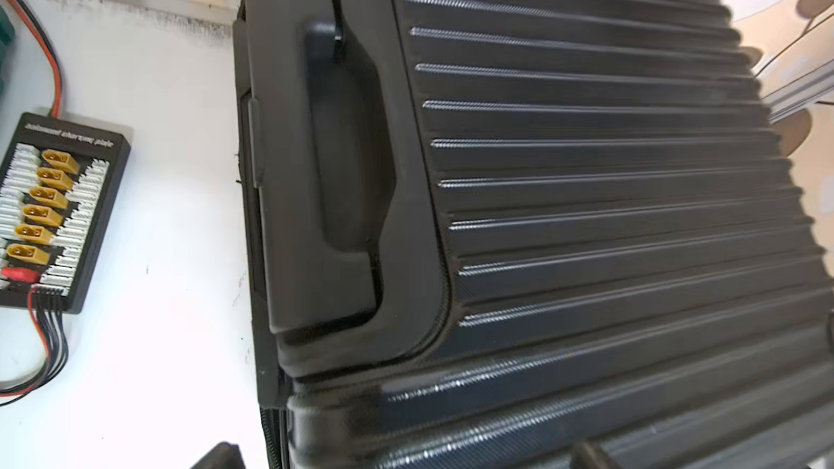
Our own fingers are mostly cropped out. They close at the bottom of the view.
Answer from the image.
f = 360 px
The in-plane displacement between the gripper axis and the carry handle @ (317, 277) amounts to 4 centimetres left and 2 centimetres up.
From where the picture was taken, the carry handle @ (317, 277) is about 14 centimetres away.
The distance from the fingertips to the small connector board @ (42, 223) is 33 centimetres.
